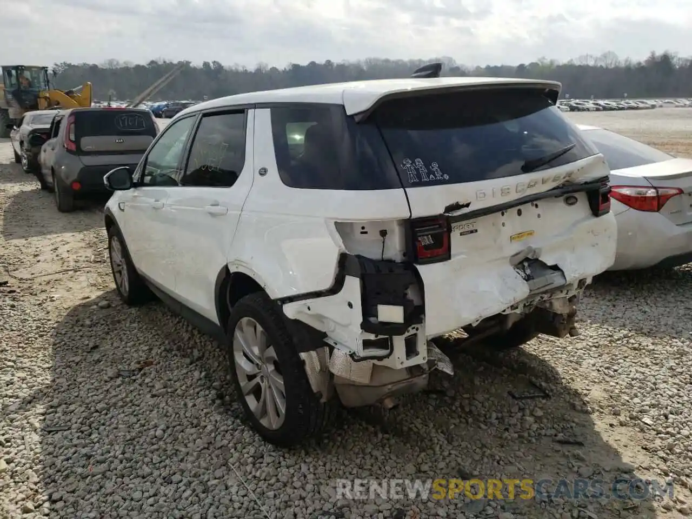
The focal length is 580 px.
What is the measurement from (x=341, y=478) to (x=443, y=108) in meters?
1.97

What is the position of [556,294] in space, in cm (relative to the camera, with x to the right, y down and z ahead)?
(116, 19, 318)

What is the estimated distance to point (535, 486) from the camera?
290 cm

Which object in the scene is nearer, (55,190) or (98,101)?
(55,190)

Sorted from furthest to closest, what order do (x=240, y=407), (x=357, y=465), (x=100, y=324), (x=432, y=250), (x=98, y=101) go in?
(x=98, y=101) → (x=100, y=324) → (x=240, y=407) → (x=357, y=465) → (x=432, y=250)

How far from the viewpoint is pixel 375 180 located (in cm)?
260

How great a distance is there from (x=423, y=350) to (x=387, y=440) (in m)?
0.90

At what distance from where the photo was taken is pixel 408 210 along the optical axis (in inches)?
100

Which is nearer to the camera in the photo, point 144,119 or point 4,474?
point 4,474

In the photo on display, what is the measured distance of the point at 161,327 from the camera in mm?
5062

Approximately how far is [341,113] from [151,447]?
218 cm

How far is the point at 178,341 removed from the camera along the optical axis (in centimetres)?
477

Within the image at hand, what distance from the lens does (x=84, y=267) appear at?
23.0 ft

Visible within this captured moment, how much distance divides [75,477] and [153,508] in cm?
56

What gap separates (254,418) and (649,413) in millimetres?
2388

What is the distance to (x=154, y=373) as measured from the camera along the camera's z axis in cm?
424

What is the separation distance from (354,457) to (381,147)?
1.68 meters

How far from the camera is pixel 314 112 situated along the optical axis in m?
2.96

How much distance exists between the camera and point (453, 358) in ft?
13.7

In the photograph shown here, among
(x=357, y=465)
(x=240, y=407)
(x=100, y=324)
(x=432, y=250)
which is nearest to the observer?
(x=432, y=250)

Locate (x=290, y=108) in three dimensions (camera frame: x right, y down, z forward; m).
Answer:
(-0.30, -0.82, 3.13)

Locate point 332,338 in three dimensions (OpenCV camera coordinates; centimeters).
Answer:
(-7, 38, 279)

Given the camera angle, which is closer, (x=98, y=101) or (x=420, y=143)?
(x=420, y=143)
